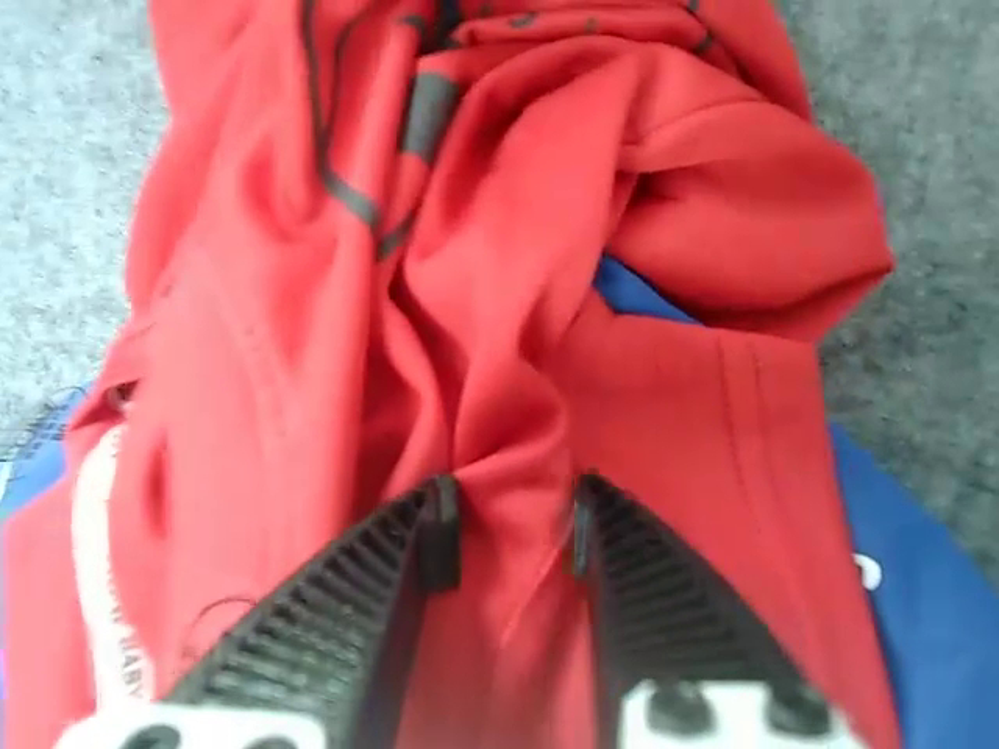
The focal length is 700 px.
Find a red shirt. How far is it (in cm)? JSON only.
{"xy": [703, 203], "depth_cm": 13.8}
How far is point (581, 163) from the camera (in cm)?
12.5
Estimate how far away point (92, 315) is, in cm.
22.4
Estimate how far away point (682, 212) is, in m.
0.137
